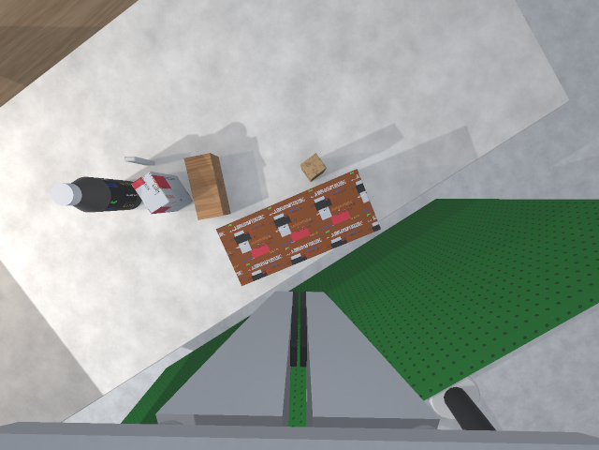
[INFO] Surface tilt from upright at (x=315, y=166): 89°
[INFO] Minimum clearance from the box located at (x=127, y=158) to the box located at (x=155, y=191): 36 mm
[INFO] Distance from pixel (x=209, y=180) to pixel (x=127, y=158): 128 mm
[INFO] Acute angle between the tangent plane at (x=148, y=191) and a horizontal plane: 0°
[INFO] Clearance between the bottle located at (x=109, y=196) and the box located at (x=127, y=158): 37 mm
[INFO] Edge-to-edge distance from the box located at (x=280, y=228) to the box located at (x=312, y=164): 13 mm
